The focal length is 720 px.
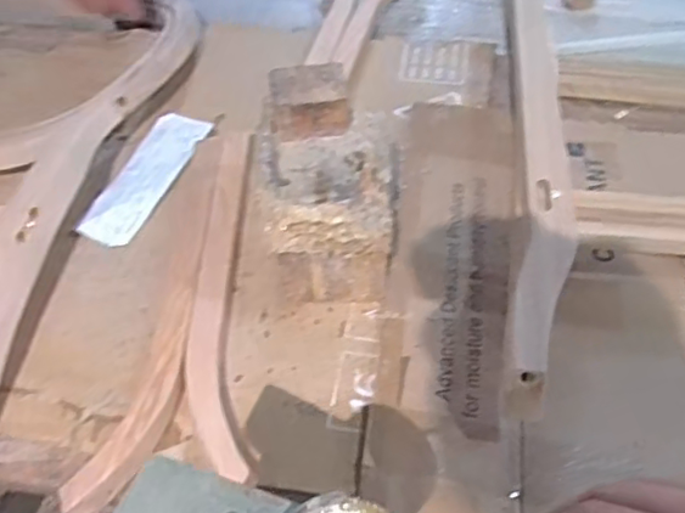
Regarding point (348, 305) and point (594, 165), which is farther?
point (594, 165)

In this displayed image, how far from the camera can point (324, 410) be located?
65.0 centimetres

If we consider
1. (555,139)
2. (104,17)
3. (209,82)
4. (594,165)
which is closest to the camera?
(555,139)

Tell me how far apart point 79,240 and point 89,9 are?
48.8cm

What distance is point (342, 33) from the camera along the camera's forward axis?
37.24 inches

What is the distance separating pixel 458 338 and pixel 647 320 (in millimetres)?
184

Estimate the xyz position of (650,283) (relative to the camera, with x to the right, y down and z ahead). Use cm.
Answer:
(30.5, 2.7, 71.8)

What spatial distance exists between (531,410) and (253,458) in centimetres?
23.7

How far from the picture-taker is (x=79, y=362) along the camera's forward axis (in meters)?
0.681

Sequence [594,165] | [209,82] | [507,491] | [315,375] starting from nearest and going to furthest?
[507,491] < [315,375] < [594,165] < [209,82]

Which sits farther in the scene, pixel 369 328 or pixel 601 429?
pixel 369 328

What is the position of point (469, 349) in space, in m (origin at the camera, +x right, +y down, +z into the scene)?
(0.119, 0.087, 0.676)

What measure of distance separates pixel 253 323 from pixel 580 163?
0.422m

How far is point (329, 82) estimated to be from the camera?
2.120 feet

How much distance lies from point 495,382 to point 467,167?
274 mm

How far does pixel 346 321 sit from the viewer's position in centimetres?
70.6

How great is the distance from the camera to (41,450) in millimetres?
631

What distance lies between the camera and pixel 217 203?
76.6cm

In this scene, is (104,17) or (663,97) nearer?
(663,97)

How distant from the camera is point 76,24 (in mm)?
1052

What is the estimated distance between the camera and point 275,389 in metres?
0.664

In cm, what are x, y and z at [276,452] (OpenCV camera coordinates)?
(-5.7, 17.1, 62.5)

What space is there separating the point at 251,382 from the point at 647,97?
1.961 feet
